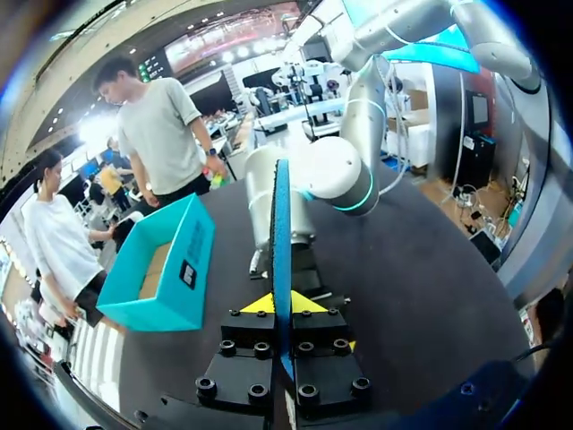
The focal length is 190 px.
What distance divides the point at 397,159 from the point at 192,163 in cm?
194.5

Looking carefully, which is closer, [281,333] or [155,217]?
[281,333]

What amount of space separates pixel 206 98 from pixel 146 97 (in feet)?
17.933

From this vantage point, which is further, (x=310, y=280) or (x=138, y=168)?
(x=138, y=168)

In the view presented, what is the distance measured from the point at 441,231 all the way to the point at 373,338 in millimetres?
296

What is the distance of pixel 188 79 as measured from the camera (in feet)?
13.825

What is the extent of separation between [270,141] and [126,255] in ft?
12.525

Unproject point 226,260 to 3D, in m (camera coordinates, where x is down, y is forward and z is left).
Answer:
(0.109, 0.483, 0.157)

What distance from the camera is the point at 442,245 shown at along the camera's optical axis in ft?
1.021

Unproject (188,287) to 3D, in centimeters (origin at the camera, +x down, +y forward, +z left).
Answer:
(14.8, 35.8, 21.1)

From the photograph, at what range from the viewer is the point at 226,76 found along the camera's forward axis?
4.519 metres

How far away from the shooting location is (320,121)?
283.3 cm

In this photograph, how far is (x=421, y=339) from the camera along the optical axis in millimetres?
203

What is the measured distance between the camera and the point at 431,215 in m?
0.378

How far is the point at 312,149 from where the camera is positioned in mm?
279

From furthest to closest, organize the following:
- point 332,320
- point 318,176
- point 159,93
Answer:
point 159,93, point 318,176, point 332,320

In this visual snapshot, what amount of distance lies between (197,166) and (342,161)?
95.7 cm

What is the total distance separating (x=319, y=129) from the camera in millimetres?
2589

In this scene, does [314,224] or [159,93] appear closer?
[314,224]

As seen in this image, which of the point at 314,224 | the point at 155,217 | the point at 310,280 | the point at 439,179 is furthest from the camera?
the point at 439,179

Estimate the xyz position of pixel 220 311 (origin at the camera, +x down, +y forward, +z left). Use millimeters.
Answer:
(201, 364, 141)

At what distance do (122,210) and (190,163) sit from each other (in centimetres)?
411.9

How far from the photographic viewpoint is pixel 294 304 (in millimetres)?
97
